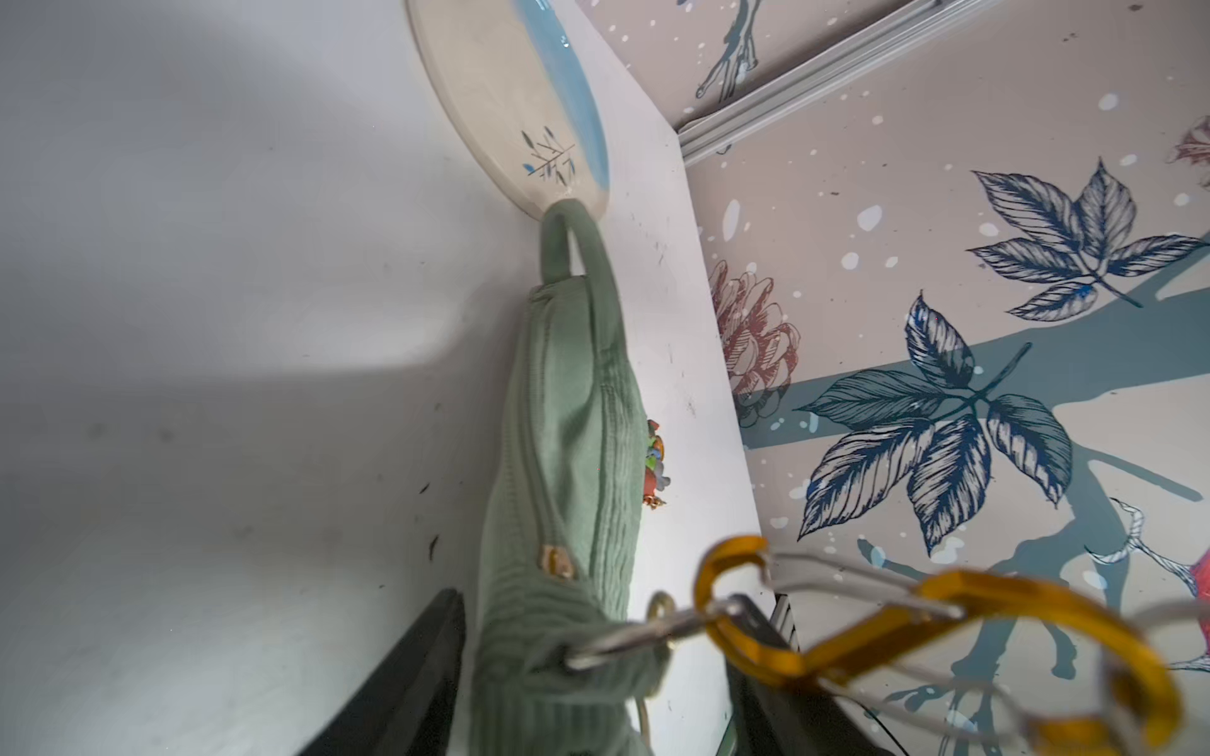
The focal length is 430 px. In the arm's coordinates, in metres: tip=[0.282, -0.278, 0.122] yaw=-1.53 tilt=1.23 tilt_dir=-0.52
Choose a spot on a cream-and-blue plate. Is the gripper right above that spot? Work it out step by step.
Cream-and-blue plate: pixel (498, 98)
Where the gripper would land: (597, 609)
Error right in the picture ~ 0.025 m (measured parallel to the ground, though from here the point appears left of the landing spot)
Error up in the picture ~ 0.283 m
Picture right, in the arm's axes = (cos(yaw), sin(yaw)) = (cos(-1.53), sin(-1.53)) = (0.041, -0.999)
Picture up, in the arm's axes = (-sin(yaw), cos(yaw)) = (0.999, 0.041)
Move = error right * picture right + error up * picture up = 0.025 * (0.041, -0.999) + 0.283 * (0.999, 0.041) = (0.284, -0.013) m
Target = tip + move = (0.282, -0.278) + (0.284, -0.013) = (0.566, -0.291) m
Distance to move = sqrt(0.284**2 + (-0.013)**2) = 0.284 m
Lined up (within 0.02 m)? 0.284 >= 0.02, so no
